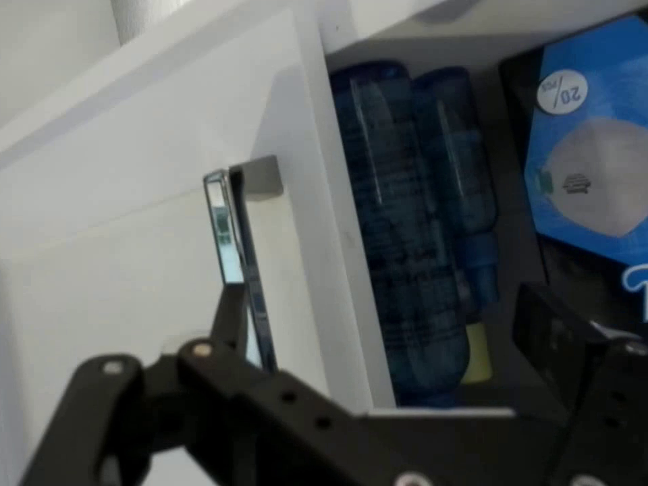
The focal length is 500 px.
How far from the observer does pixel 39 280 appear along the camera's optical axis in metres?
0.32

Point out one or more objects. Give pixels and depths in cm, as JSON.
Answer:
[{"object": "handle", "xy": [225, 230], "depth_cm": 18.1}]

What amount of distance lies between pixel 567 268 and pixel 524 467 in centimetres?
19.6

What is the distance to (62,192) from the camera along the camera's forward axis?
29.1cm

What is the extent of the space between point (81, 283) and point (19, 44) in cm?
39.1

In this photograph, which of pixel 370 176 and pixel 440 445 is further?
pixel 370 176

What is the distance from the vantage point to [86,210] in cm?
27.8

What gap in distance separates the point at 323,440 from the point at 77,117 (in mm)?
289

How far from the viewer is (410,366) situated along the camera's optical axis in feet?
0.80

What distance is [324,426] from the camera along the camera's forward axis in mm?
84

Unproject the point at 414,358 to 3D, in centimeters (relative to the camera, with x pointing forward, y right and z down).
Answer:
(24.3, 4.3, 5.6)

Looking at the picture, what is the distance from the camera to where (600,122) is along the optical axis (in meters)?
0.25

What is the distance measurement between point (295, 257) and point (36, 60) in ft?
1.67

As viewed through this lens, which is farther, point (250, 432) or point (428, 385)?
point (428, 385)

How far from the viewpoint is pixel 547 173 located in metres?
0.26

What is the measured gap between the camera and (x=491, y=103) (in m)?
0.27

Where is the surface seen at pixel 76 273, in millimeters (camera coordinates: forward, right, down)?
(292, -151, 18)

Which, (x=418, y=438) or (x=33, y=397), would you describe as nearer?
(x=418, y=438)
